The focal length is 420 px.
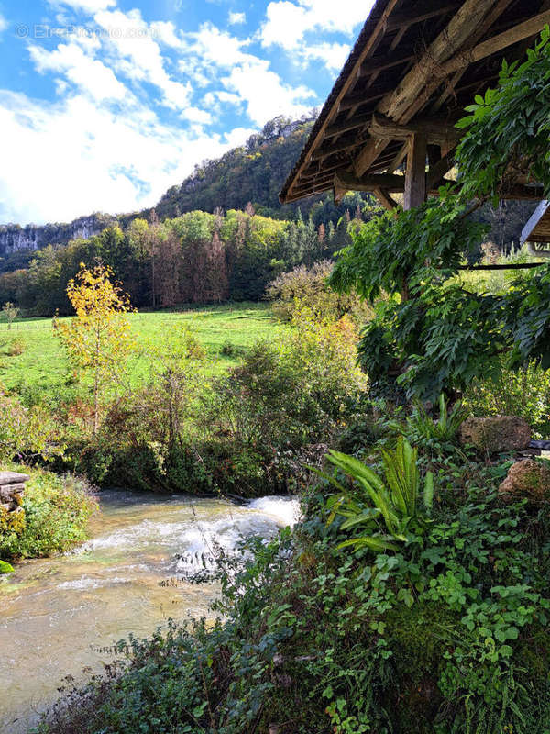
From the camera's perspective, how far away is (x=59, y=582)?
235 inches

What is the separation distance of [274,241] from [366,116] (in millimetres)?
50602

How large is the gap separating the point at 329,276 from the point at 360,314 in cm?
1103

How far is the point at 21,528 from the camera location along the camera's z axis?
21.8ft

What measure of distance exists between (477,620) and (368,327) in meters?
3.46

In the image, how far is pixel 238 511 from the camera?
9.03 metres

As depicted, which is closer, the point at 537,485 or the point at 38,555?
the point at 537,485

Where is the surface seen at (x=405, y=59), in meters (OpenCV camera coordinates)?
(1.18, -2.77, 3.76)

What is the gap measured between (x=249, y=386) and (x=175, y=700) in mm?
8909

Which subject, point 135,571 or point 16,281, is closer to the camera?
point 135,571

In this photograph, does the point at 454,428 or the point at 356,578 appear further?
the point at 454,428

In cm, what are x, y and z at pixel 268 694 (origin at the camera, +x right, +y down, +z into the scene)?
(-4, 177, 226)

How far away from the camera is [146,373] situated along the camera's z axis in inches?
684

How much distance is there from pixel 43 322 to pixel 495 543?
41.8 m

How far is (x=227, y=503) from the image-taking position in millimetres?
9773

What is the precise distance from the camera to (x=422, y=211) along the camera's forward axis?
13.9ft

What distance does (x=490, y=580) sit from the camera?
237 cm

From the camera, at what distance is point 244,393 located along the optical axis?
37.1 feet

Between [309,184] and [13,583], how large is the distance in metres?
7.17

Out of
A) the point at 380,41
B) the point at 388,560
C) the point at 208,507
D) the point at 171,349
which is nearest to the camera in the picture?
the point at 388,560

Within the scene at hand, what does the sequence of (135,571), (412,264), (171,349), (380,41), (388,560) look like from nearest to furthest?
(388,560)
(380,41)
(412,264)
(135,571)
(171,349)

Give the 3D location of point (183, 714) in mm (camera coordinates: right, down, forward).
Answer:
(-574, 2183, 2627)

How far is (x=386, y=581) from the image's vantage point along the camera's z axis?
8.29 ft
